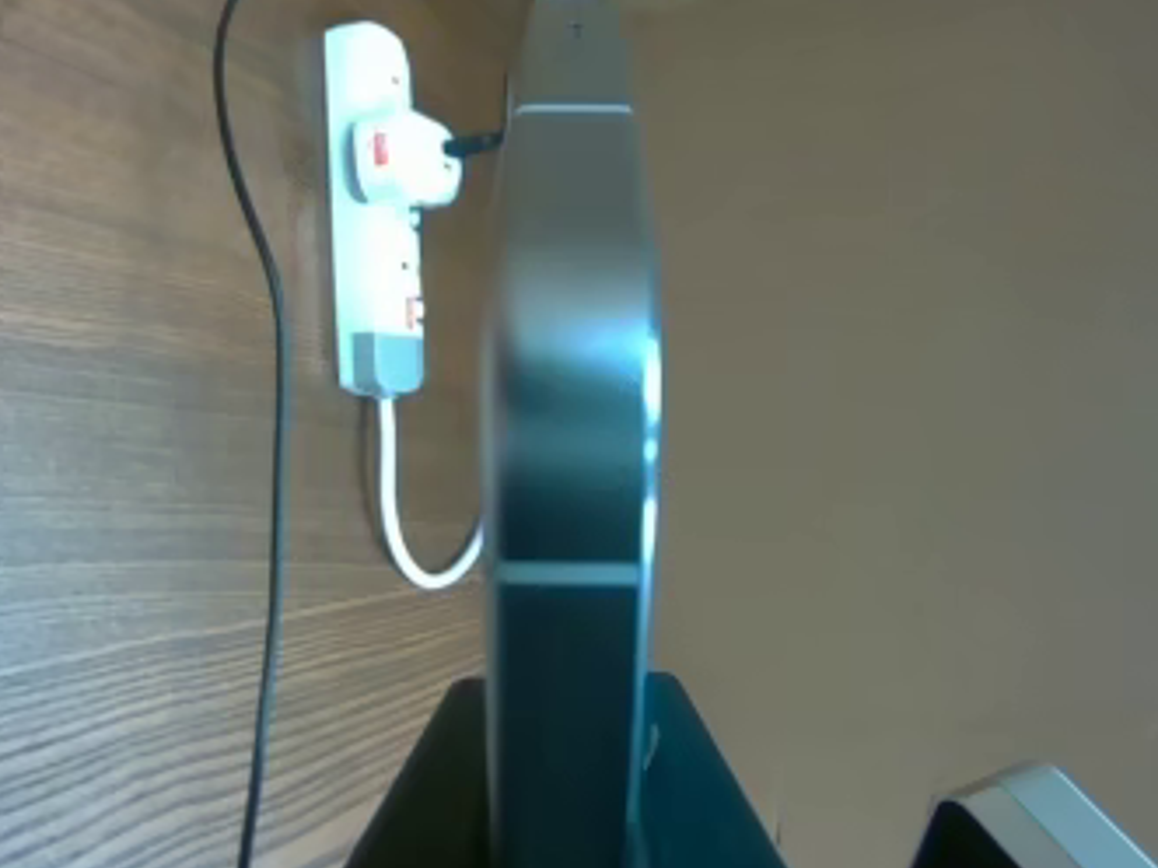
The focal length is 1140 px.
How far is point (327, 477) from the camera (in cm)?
59.0
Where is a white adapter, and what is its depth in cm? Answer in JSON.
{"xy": [397, 176], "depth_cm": 59.0}
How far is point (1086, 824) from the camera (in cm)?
19.2
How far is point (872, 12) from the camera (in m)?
0.95
